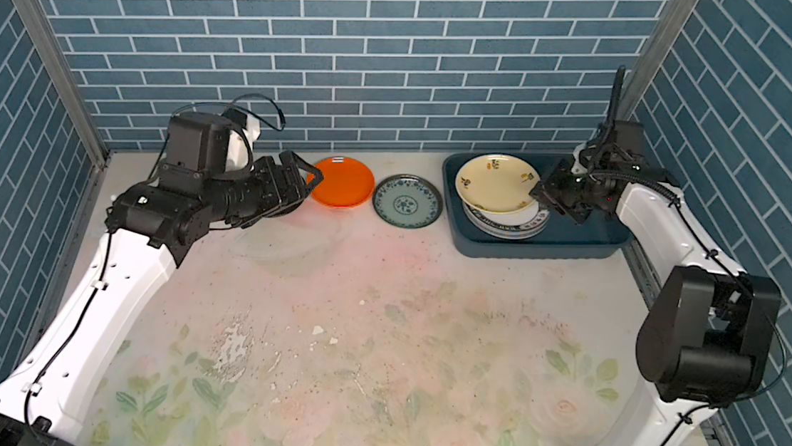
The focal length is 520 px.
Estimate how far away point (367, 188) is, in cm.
116.0
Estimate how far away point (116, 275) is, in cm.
47.7
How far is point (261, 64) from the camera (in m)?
1.10
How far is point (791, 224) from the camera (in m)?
0.75
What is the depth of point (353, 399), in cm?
87.7
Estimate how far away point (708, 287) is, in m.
0.50
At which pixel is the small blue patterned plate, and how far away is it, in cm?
(402, 201), 115.3 cm
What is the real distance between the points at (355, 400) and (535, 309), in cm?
38.3
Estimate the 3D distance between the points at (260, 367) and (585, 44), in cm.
89.6
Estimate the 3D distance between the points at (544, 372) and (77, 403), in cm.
76.5
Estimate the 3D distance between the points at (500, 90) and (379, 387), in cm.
67.6
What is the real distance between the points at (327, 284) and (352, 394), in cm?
21.9
